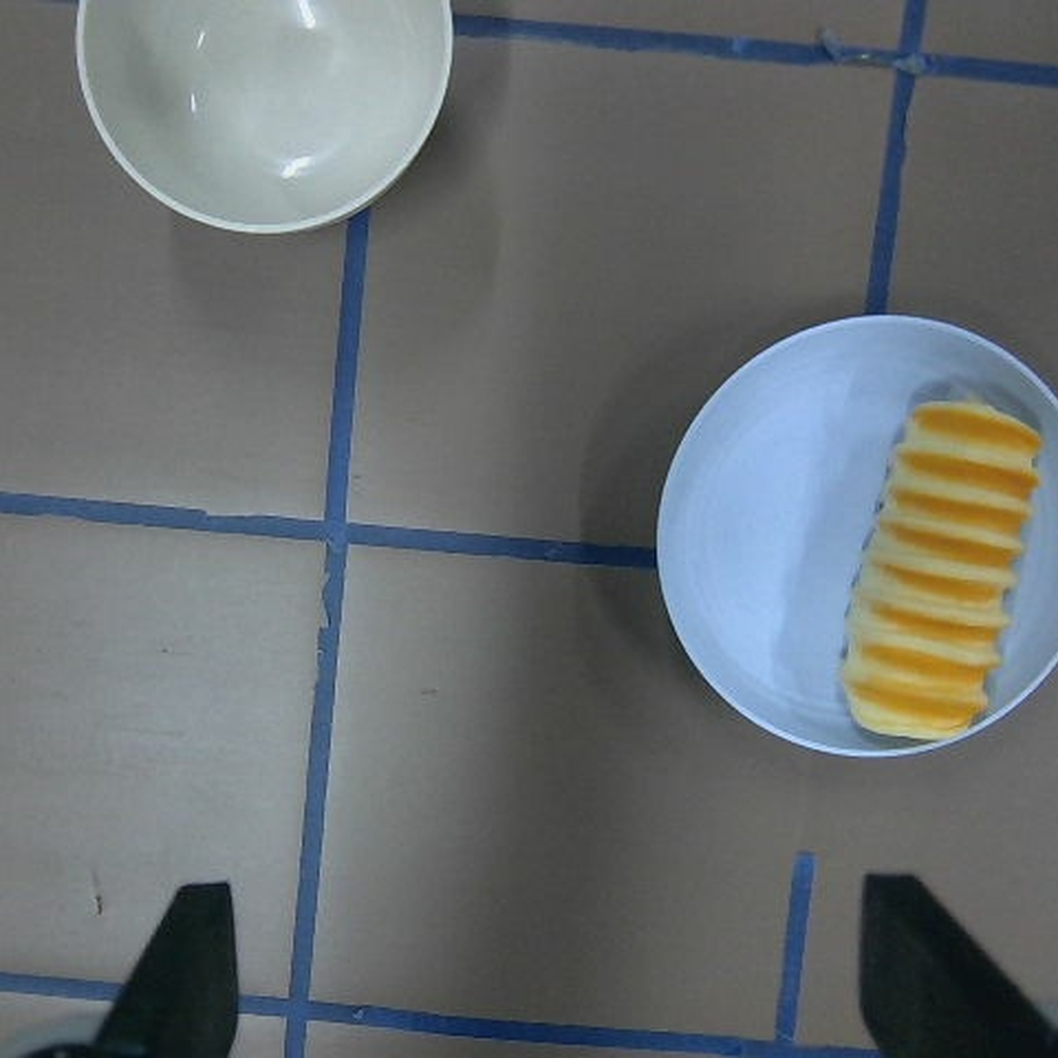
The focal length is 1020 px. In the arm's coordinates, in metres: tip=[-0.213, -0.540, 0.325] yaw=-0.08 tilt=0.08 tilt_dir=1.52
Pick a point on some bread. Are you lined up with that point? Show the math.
Bread: pixel (929, 618)
Going straight down, the gripper lands at: (496, 629)
Offset right in the image ≈ 0.186 m
Offset up in the image ≈ 0.008 m
Image right, in the arm's axes = (cos(yaw), sin(yaw)) = (cos(-0.08), sin(-0.08)) = (0.997, -0.080)
Image up, in the arm's axes = (-sin(yaw), cos(yaw)) = (0.080, 0.997)
Move = offset right * image right + offset up * image up = 0.186 * (0.997, -0.080) + 0.008 * (0.080, 0.997) = (0.186, -0.007) m
New position = tip + move = (-0.213, -0.540) + (0.186, -0.007) = (-0.027, -0.547) m
Length of the move = sqrt(0.186^2 + (-0.007)^2) = 0.186 m
Lined up (within 0.02 m)? 0.186 >= 0.02, so no
